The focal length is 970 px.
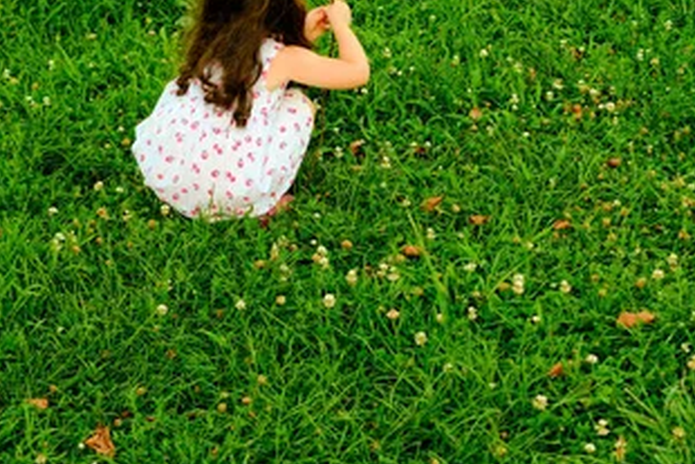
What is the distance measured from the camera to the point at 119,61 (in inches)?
226

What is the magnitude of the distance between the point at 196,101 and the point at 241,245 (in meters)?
0.75

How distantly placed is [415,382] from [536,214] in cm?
113

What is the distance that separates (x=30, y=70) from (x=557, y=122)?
3.08 metres

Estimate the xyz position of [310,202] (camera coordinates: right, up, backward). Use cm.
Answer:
(-18, 15, -482)

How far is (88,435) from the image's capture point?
3924mm

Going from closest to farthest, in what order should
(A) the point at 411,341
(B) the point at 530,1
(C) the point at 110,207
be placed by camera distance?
(A) the point at 411,341, (C) the point at 110,207, (B) the point at 530,1

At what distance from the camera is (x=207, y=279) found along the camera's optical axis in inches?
177

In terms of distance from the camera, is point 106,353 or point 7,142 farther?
point 7,142

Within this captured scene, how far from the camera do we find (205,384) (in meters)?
4.09

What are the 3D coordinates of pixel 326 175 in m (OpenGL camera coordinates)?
(-0.11, 0.29, -4.98)

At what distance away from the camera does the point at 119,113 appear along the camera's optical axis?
542 cm

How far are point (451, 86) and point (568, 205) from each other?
42.7 inches

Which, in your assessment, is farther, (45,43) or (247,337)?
(45,43)

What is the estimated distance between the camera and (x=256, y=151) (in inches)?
182

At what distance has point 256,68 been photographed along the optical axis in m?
4.68

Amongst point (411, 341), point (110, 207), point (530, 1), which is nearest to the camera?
point (411, 341)

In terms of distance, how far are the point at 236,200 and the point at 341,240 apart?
542 mm

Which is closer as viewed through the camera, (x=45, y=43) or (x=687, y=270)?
(x=687, y=270)

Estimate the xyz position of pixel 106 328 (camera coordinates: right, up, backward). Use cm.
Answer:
(-106, -42, -431)

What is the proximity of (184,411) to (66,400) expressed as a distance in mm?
486

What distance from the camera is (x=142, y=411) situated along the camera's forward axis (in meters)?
4.05

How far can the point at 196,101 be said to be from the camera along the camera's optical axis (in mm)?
4745
